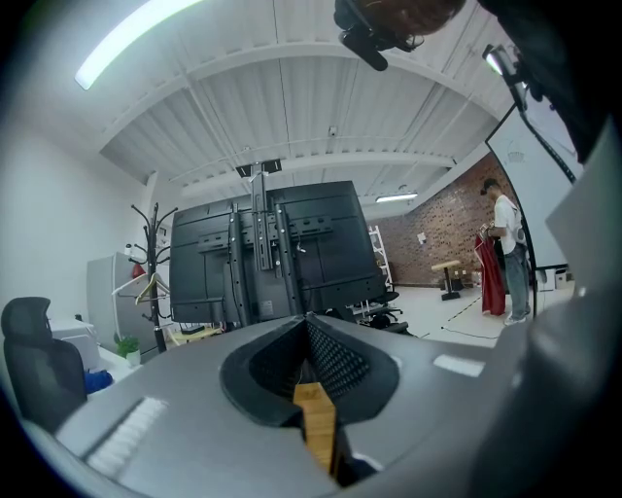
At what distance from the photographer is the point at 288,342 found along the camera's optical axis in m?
0.088

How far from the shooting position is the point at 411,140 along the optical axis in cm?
186.7

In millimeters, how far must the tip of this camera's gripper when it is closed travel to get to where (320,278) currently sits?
561

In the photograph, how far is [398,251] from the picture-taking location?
15.090ft

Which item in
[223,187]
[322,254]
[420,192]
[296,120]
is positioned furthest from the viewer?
[420,192]

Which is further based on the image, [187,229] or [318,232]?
[187,229]

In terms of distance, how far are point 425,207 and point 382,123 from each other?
3.192m

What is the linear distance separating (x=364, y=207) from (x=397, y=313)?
285.8 cm

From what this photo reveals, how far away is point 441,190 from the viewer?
115.97 inches

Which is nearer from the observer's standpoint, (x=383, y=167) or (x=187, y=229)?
(x=187, y=229)

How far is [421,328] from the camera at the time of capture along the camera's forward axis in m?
1.853

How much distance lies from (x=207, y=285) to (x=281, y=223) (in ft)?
1.588

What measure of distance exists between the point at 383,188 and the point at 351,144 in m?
1.832

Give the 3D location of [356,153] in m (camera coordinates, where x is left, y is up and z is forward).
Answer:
(-0.778, 1.543, 2.128)

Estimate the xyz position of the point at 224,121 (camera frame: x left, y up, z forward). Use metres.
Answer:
(0.952, 1.408, 1.206)

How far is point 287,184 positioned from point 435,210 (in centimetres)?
396.6

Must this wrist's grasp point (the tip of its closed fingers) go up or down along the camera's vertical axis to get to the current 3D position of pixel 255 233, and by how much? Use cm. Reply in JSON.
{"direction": "up", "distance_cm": 10.8}

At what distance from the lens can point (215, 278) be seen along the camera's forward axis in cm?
63.8

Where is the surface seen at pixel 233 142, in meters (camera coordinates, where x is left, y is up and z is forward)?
(0.967, 1.338, 1.534)

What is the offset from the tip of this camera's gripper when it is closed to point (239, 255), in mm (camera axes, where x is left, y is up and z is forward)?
(287, 18, 448)

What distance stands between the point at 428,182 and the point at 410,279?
3069 millimetres

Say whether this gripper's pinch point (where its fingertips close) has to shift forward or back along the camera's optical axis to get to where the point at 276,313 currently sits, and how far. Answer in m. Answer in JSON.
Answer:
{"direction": "forward", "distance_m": 0.479}

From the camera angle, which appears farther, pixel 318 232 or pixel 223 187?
pixel 223 187

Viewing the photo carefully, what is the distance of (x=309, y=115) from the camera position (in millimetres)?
1387

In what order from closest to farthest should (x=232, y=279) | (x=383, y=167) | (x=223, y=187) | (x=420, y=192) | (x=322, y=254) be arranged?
(x=232, y=279) → (x=322, y=254) → (x=223, y=187) → (x=383, y=167) → (x=420, y=192)

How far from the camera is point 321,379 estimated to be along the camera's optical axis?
0.085 metres

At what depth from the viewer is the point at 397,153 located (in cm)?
216.8
